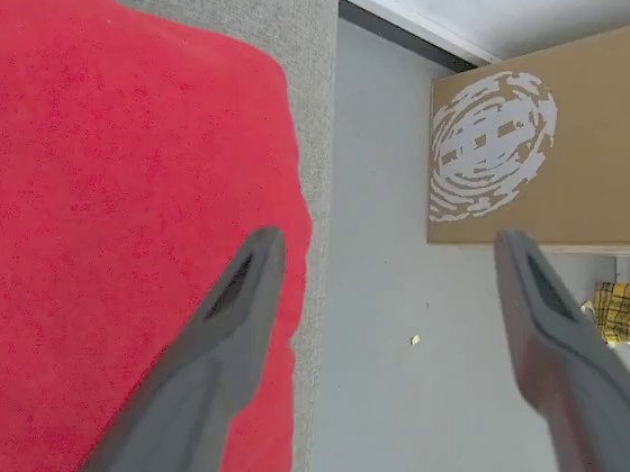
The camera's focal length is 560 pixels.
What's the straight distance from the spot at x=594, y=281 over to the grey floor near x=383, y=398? That's roughly 52.7 centimeters.
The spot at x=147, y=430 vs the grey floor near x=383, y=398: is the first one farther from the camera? No
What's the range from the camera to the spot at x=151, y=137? Estimated at 15.3 centimeters.
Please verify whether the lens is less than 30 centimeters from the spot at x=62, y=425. Yes
